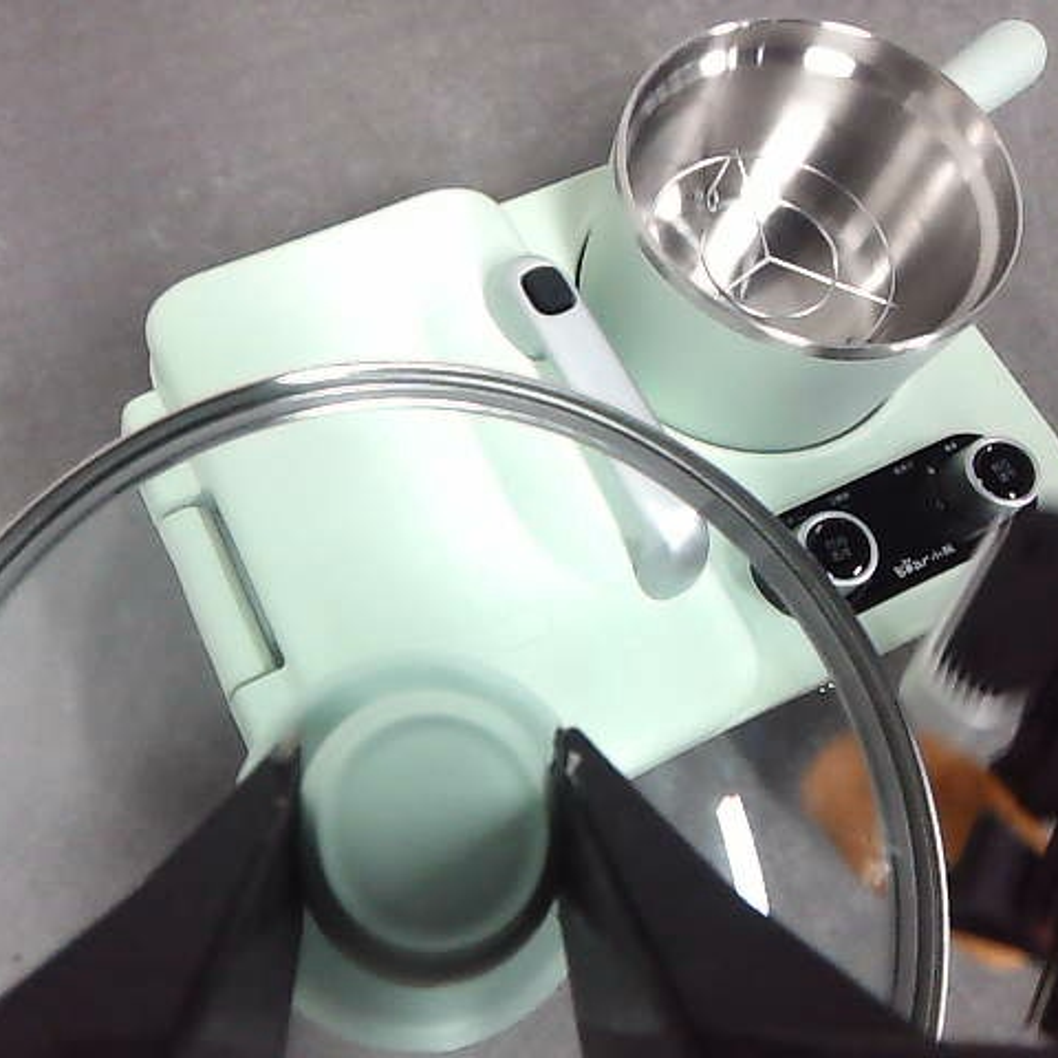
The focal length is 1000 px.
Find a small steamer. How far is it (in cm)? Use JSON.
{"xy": [810, 221], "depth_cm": 44.3}
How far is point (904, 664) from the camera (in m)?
0.43
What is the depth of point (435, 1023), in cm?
11.7
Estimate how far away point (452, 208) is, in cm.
43.3
